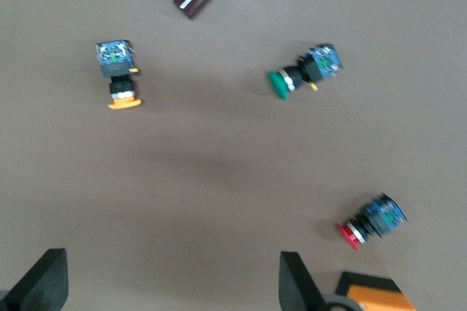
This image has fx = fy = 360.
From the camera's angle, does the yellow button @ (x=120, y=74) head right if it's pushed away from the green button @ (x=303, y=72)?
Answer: no
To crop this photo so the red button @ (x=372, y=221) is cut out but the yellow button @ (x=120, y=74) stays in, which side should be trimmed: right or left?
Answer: right
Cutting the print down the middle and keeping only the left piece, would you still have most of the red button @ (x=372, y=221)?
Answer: no
